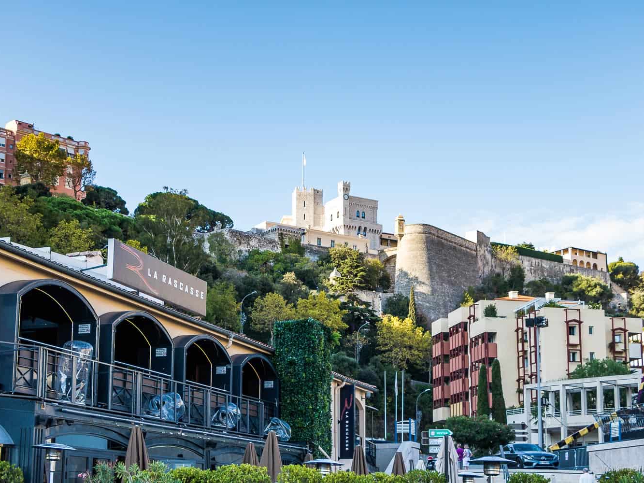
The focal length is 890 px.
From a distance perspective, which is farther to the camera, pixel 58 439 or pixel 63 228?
pixel 63 228

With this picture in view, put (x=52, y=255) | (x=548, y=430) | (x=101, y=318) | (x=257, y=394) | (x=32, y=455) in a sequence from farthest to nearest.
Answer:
(x=548, y=430) > (x=257, y=394) > (x=52, y=255) > (x=101, y=318) > (x=32, y=455)

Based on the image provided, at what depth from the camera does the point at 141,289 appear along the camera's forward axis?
918 inches

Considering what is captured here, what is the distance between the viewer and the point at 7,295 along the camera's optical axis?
16402mm

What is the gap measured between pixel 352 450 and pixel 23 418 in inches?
747

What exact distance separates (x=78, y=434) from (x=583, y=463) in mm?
18867

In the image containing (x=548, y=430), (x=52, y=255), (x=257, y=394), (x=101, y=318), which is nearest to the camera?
(x=101, y=318)

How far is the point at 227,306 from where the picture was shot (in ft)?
222

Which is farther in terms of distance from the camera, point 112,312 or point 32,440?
point 112,312

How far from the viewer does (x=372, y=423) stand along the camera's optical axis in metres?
71.6

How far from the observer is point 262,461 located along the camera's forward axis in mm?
20714

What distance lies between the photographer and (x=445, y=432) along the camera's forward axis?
33155 millimetres

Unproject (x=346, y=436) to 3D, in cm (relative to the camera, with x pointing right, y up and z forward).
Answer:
(89, -720, 3287)

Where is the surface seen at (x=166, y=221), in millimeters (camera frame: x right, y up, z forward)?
(-11747, 1513, 67338)

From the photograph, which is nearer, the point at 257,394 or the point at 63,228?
the point at 257,394

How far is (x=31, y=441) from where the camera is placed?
15373 mm

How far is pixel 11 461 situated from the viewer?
15274 millimetres

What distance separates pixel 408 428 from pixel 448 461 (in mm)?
38241

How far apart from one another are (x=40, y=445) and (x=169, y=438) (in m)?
5.63

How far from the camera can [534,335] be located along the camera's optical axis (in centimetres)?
6882

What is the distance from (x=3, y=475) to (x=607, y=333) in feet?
207

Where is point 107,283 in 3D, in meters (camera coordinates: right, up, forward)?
(-4.77, -0.94, 19.89)

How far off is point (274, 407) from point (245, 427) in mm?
2529
